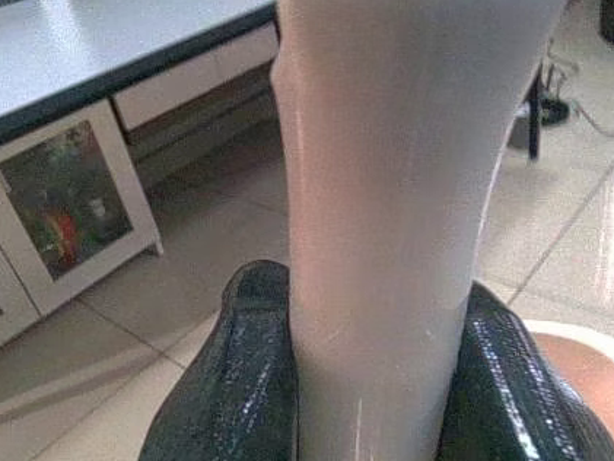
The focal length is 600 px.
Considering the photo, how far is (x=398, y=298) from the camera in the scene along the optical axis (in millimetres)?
62

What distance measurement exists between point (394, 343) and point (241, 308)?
2.0 centimetres

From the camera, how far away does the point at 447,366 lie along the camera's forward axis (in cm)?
7.2

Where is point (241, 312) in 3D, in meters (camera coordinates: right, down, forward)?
(-0.008, 0.010, 0.073)

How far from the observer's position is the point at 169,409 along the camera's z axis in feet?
0.227

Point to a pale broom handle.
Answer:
[407, 181]

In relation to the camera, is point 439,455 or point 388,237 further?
point 439,455

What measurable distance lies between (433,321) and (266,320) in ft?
0.063

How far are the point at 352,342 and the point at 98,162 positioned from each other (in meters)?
1.342

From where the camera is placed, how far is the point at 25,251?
1.218m

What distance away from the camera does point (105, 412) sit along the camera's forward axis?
1.066m

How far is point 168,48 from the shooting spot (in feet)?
2.046

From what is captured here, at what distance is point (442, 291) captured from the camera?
2.52 inches

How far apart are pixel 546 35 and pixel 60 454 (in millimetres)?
1117

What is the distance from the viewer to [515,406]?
2.52 inches

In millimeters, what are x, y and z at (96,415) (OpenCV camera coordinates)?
(-377, 333, 1067)
